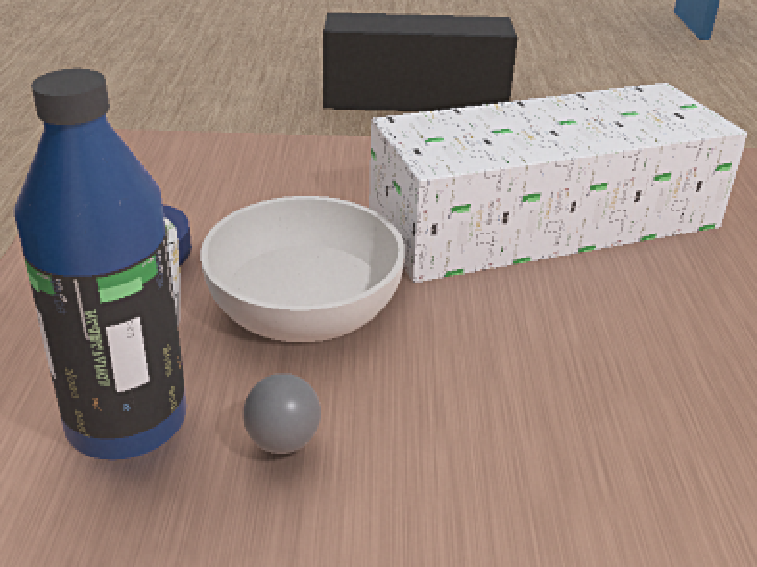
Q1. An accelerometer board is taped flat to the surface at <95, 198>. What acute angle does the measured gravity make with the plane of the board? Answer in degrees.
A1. approximately 27 degrees

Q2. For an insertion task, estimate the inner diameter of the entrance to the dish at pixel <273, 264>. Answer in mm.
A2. approximately 121 mm

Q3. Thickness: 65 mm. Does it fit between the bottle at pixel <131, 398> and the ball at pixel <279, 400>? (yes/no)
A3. no

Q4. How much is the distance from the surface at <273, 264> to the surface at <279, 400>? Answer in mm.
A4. approximately 170 mm

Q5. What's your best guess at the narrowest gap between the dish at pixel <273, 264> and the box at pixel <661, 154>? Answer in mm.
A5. approximately 8 mm

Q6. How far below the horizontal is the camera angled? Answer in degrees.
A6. approximately 36 degrees

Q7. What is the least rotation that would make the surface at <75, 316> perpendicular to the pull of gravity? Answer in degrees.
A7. approximately 90 degrees

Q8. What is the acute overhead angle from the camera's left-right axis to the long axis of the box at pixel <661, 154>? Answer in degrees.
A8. approximately 19 degrees

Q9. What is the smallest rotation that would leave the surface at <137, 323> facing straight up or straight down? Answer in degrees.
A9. approximately 90 degrees

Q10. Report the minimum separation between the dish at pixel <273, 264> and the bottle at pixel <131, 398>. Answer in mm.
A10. approximately 47 mm

